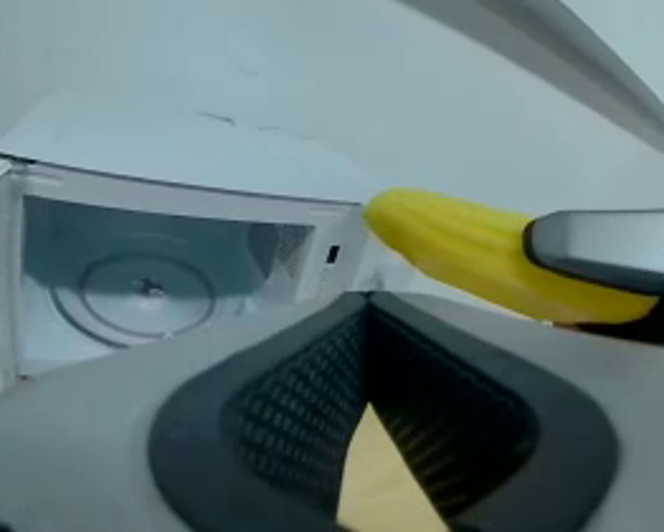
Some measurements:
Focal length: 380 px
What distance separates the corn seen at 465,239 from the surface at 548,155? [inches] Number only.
50.4
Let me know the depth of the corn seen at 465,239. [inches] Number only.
7.1
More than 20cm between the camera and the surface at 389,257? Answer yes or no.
yes
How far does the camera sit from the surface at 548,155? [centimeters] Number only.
119.6
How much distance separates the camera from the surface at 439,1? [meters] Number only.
0.706
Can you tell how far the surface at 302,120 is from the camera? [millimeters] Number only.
724
